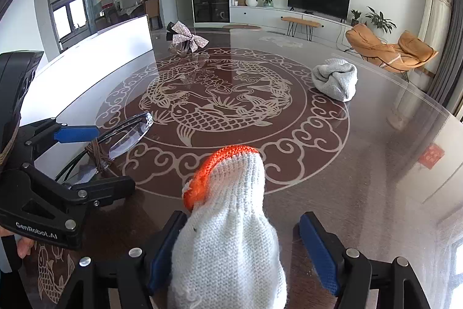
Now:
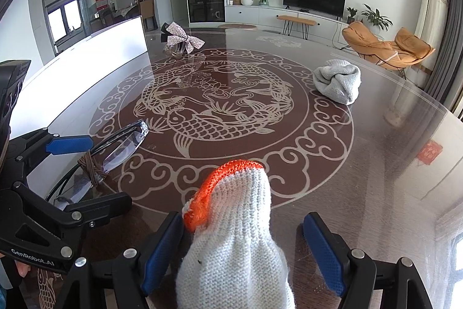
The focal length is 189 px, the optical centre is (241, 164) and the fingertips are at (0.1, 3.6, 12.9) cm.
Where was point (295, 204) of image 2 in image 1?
[290, 190]
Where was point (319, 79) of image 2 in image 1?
[317, 77]
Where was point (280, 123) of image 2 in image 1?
[278, 117]
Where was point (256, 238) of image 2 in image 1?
[249, 212]
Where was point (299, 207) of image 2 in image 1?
[293, 193]
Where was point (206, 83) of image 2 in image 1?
[208, 79]
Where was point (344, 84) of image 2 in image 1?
[341, 82]
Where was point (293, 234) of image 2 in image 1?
[289, 228]
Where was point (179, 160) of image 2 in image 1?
[181, 149]
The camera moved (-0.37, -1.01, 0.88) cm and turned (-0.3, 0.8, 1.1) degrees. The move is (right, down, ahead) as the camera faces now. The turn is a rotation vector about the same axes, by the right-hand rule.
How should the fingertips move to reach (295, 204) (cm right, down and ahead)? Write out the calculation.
Match in image 1: (290, 190)
Lens distortion: too large to triangulate
Depth ≈ 12.8 cm
Right of the camera ≈ 3.9 cm
Down from the camera ≈ 2.8 cm
Offset = (right, down, depth) − fingertips = (3.9, 2.8, 12.8) − (0.1, 3.6, 12.9) = (3.8, -0.8, -0.1) cm
Between the fingers? maybe
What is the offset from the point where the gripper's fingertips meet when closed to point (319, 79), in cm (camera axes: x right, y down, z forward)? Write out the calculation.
Match in image 1: (317, 77)
Lens distortion: too large to triangulate
Depth ≈ 21.1 cm
Right of the camera ≈ 10.0 cm
Down from the camera ≈ -10.9 cm
Offset = (right, down, depth) − fingertips = (10.0, -10.9, 21.1) − (0.1, 3.6, 12.9) = (9.9, -14.5, 8.2) cm
Between the fingers? no
